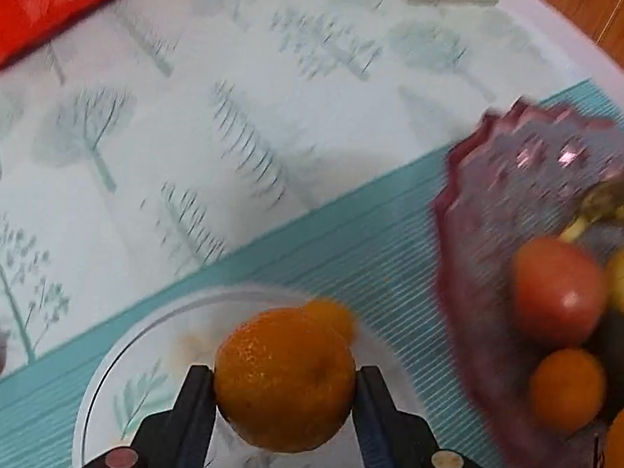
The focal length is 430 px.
- Which way, left or right, should the round plate at [111, 412] be dragged across the image to reach the big orange at [285, 379]?
[A] left
[B] right
- [B] right
- Would you say the round plate at [111, 412] is farther from the viewer than the big orange at [285, 379], or closer to the viewer?
[A] closer
[B] farther
- [B] farther
- For grasp planning: is the width of the big orange at [285, 379] less than 2 cm?
[A] No
[B] Yes
- [A] No
